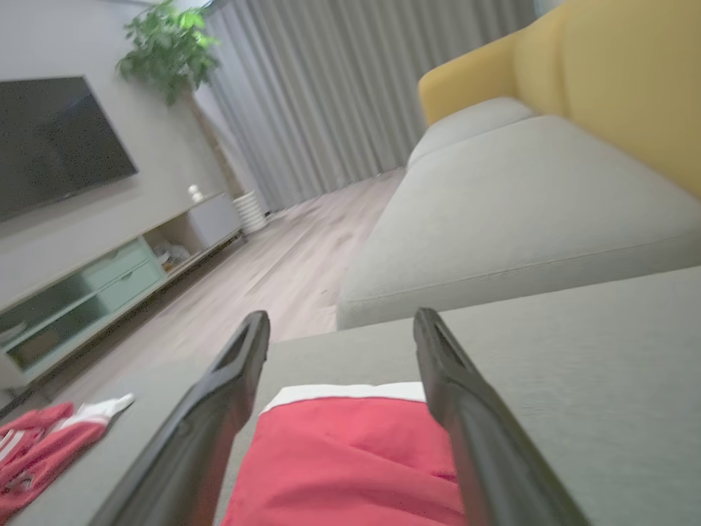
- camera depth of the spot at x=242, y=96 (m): 3.77
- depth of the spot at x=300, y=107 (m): 3.67
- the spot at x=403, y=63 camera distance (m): 3.29
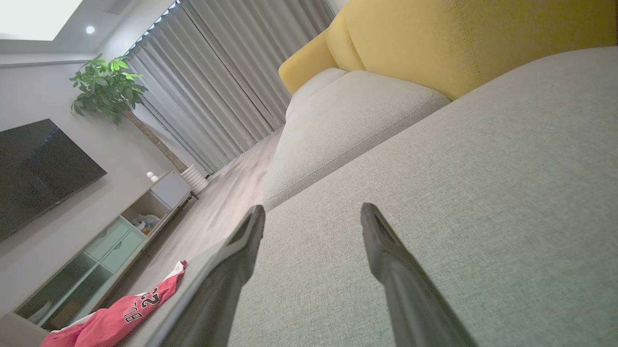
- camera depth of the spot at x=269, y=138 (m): 3.49
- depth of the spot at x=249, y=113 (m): 3.62
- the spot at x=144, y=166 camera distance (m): 3.02
